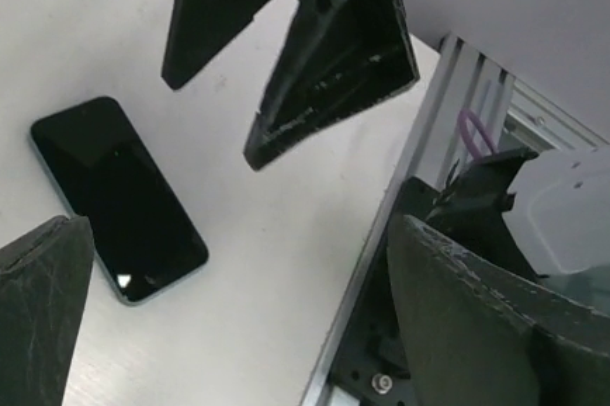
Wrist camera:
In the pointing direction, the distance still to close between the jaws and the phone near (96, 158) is 19 centimeters.
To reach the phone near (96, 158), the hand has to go left.
